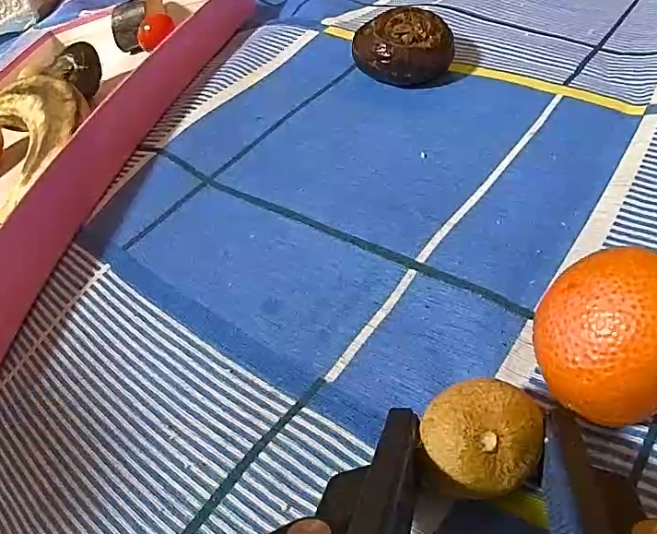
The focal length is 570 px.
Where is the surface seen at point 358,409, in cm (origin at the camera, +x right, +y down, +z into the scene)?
(0.6, 3.4, 13.2)

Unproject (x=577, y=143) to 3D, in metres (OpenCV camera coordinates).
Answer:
(0.086, -0.044, 0.182)

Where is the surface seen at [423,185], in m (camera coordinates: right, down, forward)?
(0.031, -0.027, 0.184)

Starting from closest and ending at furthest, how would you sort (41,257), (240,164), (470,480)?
1. (470,480)
2. (41,257)
3. (240,164)

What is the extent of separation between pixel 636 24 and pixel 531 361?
0.204 m

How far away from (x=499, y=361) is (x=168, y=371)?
3.55 inches

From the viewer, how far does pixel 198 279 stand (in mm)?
177

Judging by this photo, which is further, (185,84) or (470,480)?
(185,84)

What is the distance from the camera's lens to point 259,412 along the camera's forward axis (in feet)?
0.452

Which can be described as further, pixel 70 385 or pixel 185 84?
pixel 185 84

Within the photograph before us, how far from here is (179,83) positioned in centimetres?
26.4

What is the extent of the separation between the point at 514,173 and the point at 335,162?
0.210 feet

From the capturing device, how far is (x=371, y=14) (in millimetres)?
288

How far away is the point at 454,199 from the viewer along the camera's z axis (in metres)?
0.176

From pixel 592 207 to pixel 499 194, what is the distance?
30 millimetres

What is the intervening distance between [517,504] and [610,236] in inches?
3.38

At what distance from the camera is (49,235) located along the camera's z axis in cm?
19.1

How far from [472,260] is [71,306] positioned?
133 millimetres

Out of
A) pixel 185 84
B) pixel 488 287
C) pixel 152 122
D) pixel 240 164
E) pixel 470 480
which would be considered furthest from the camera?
pixel 185 84

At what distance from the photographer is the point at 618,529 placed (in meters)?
0.071

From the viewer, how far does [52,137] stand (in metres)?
0.220

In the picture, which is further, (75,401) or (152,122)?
(152,122)

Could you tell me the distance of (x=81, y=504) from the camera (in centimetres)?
12.9
